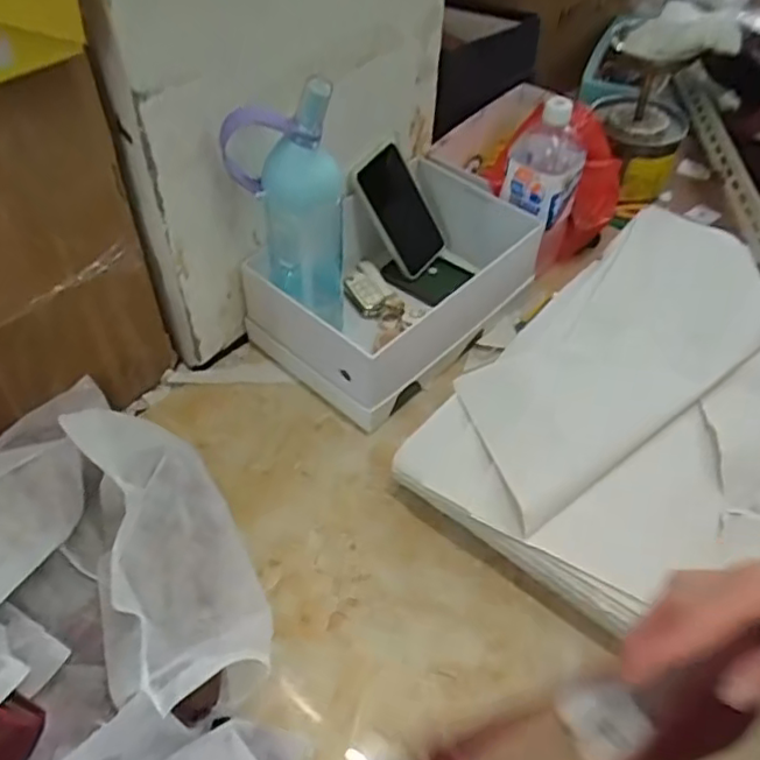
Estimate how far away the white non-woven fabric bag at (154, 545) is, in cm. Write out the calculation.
Opposite edges: (108, 409), (164, 716)
Physical size ≈ 26.0 cm
Size in pixels = sqrt((164 - 108)^2 + (716 - 409)^2) = 312 px
Focal length ≈ 700 px
Depth = focal length * physical size / size in pixels = 700 * 26.0 / 312 = 58.3 cm
